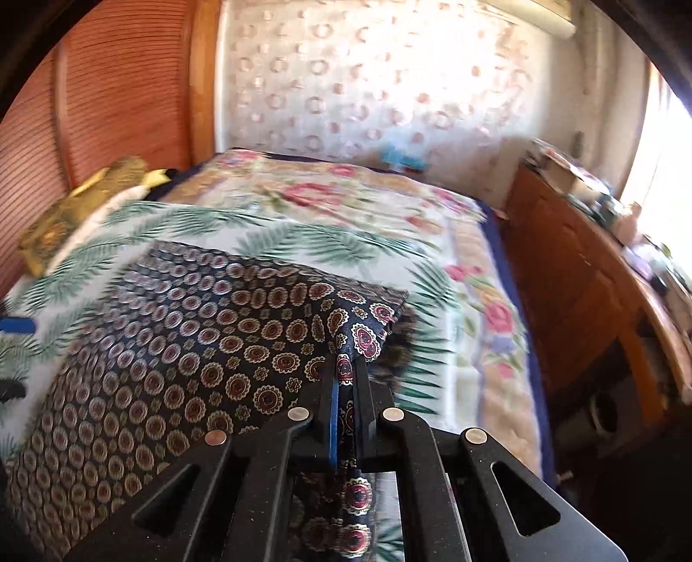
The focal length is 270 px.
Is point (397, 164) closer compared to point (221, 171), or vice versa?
point (221, 171)

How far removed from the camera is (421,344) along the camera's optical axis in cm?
17.5

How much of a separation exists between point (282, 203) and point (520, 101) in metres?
1.655

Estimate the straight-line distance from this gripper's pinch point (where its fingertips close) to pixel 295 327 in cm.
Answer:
3.6

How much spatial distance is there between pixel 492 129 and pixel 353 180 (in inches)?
43.71

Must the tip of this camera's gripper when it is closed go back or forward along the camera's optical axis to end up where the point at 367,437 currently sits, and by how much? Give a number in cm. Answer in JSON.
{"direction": "back", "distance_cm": 6.0}

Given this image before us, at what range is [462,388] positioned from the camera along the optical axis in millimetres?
408

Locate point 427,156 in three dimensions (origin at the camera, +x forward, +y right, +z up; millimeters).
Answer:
(1563, 554, 926)

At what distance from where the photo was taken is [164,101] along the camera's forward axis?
0.737 meters

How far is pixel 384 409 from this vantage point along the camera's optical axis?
0.078 metres

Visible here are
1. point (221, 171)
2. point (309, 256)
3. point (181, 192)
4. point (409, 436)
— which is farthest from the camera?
point (221, 171)

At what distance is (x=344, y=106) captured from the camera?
1469mm

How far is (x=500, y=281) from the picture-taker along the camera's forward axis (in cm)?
69.2

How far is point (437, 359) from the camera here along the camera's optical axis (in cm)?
16.7

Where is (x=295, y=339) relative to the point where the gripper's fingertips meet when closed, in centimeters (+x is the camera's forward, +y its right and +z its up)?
(0.8, -2.7, 1.3)

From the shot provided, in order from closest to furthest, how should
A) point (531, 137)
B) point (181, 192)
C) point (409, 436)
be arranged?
point (409, 436) → point (181, 192) → point (531, 137)

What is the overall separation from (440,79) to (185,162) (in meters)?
1.565

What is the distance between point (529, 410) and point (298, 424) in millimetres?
511

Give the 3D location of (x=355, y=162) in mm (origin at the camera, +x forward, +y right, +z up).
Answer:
(1726, 74, 931)

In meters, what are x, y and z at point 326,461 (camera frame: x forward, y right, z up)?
(0.062, -0.005, -0.045)

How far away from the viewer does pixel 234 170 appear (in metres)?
1.043

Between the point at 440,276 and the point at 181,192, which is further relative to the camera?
the point at 181,192

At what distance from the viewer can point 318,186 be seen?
99.3cm

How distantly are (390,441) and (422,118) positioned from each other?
1862 millimetres

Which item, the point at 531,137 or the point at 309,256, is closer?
the point at 309,256

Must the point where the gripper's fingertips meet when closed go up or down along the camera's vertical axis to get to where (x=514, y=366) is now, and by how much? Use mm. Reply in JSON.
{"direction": "down", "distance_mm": 112}

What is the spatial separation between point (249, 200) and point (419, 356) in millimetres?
841
